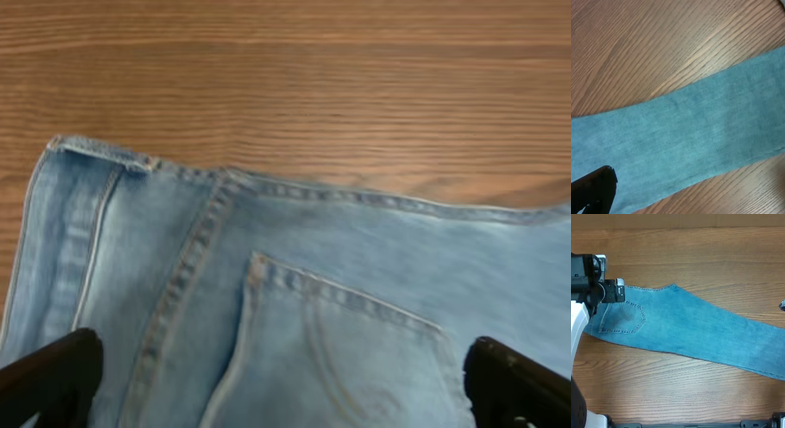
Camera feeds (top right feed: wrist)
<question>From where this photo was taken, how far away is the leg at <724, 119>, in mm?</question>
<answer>347 mm</answer>
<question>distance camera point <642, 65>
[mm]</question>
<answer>384 mm</answer>
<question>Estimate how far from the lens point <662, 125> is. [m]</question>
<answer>0.386 m</answer>
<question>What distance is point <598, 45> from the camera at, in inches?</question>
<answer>16.1 in</answer>
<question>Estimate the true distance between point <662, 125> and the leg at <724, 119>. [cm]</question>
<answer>12.3 cm</answer>
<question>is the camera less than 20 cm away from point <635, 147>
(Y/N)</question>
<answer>N</answer>
